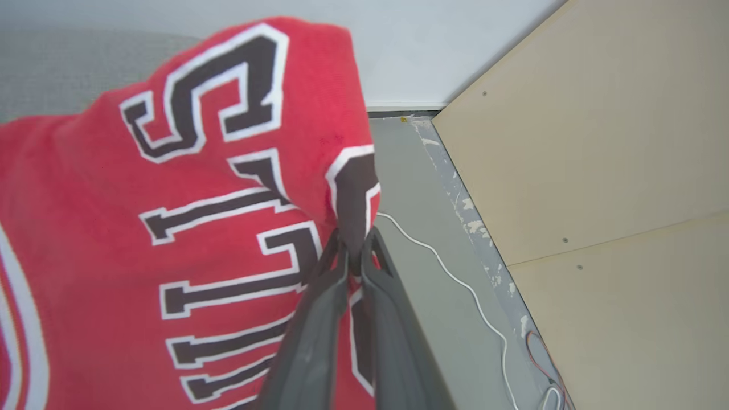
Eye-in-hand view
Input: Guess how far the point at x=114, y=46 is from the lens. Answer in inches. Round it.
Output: The camera is 10 inches from the point at x=114, y=46.
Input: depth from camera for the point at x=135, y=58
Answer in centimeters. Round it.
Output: Somewhere near 25 centimeters.
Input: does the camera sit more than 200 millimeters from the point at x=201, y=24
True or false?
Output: True.
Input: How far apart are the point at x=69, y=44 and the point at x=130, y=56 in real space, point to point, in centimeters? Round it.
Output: It's about 5 centimeters.
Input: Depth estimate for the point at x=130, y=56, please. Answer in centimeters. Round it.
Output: I'd say 25 centimeters.
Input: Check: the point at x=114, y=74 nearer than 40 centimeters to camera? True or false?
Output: True.
